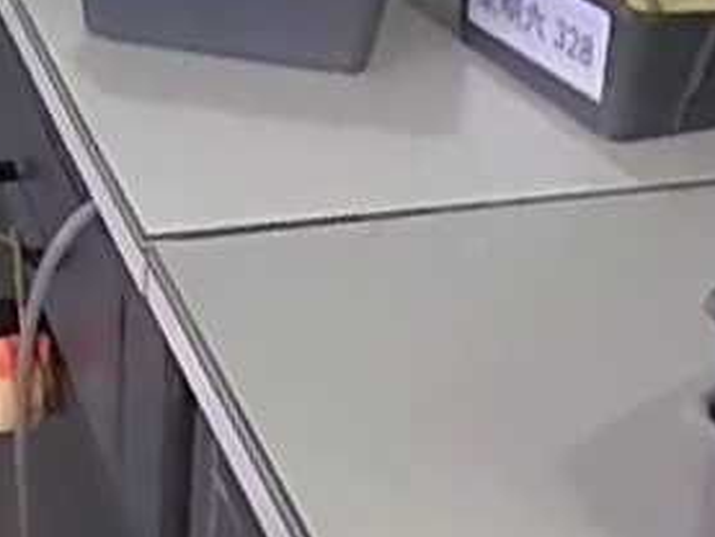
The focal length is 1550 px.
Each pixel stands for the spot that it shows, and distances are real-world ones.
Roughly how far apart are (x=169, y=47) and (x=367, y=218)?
162 mm

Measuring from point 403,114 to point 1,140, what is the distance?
36.9cm

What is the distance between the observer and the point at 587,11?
0.667 metres

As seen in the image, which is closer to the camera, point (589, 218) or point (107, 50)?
point (589, 218)

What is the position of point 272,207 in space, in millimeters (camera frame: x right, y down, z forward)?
(-32, -23, 594)

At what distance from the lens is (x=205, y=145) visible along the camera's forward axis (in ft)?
2.097

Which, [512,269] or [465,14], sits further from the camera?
[465,14]

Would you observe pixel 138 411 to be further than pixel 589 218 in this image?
Yes

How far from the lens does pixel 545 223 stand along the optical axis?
612 millimetres

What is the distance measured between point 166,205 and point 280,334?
0.064 meters

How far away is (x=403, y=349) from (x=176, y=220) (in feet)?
0.315

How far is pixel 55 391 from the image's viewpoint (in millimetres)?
878

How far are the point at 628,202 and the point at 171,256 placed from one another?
0.620 feet

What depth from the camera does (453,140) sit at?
65.7cm

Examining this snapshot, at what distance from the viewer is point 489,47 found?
746 mm

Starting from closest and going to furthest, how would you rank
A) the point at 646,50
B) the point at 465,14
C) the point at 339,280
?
the point at 339,280, the point at 646,50, the point at 465,14

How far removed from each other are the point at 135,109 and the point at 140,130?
1.9 centimetres

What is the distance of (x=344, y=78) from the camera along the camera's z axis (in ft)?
2.285

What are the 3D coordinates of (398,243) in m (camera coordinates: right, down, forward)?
(0.016, -0.009, 0.592)

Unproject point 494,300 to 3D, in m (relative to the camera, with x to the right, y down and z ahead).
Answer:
(0.052, 0.012, 0.588)

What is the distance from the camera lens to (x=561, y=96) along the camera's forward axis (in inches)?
27.14

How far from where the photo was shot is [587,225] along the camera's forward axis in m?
0.614

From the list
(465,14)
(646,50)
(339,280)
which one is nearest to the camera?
(339,280)
